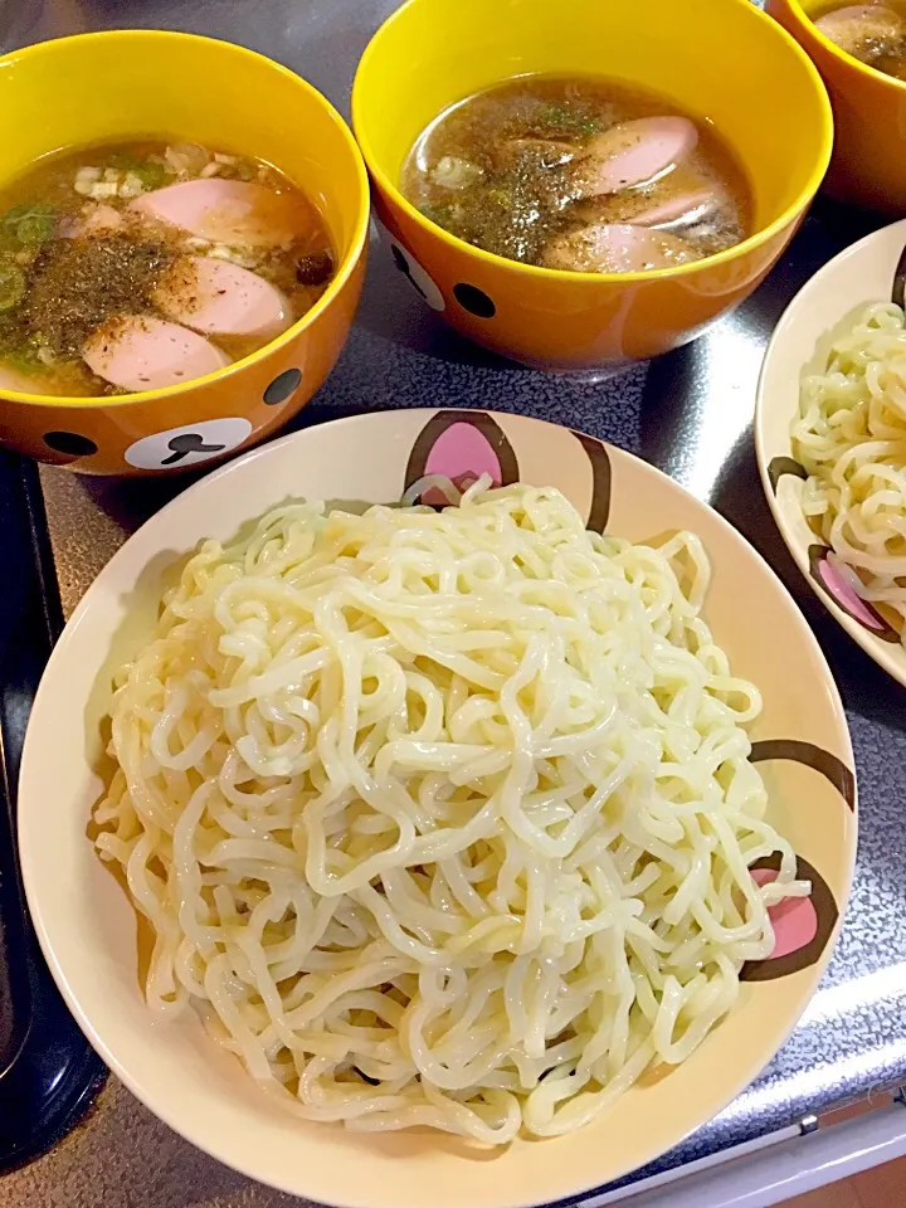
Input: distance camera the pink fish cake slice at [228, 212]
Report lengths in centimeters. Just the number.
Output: 47.7
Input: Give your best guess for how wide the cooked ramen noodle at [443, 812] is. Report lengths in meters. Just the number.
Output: 0.181
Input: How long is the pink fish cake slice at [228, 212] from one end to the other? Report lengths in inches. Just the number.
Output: 2.3
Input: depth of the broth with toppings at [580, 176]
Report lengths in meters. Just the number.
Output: 0.491
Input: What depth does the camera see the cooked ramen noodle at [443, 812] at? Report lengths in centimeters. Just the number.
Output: 39.0
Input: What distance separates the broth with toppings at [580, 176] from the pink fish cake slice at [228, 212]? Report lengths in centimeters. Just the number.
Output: 11.6
